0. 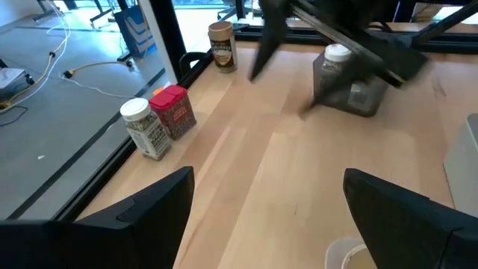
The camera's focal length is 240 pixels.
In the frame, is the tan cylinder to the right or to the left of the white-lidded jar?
Right.
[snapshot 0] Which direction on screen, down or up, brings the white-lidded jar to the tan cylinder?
Up.
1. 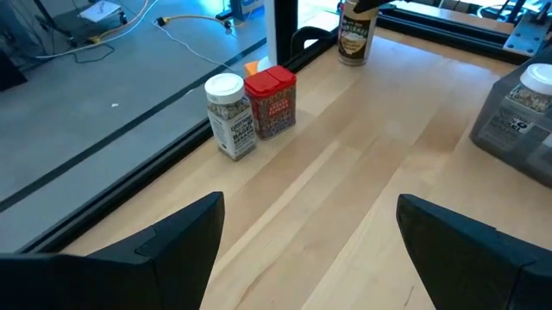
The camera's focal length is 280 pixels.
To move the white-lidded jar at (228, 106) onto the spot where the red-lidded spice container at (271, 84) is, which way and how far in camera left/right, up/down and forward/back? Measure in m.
Right: 0.047 m, then up: 0.035 m, then forward: 0.039 m.
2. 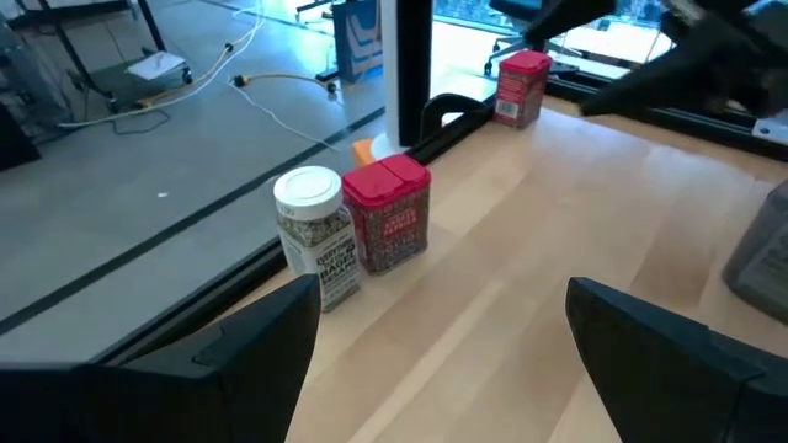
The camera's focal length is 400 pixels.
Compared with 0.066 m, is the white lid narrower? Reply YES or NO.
YES.
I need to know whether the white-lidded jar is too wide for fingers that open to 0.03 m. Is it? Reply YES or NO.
YES.
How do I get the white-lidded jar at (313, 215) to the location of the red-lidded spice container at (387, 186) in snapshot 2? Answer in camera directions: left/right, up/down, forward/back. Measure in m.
Right: 0.046 m, then up: 0.024 m, then forward: 0.047 m.
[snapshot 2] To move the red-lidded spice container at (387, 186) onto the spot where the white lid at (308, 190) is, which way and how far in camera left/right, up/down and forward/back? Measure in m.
Left: 0.050 m, then down: 0.007 m, then back: 0.045 m.
